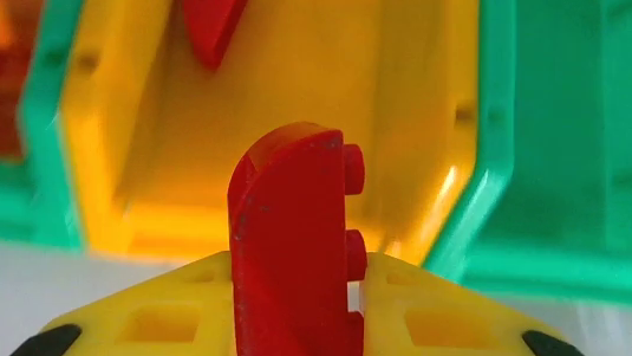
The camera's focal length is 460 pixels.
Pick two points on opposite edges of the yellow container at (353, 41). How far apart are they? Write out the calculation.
Real size ~ 12.3 cm
Opposite edges: (73, 52), (476, 58)
Size in the image = sqrt((476 - 73)**2 + (58 - 52)**2) = 403 px
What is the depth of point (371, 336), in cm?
6.3
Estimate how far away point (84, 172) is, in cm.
14.1
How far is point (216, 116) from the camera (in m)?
0.210
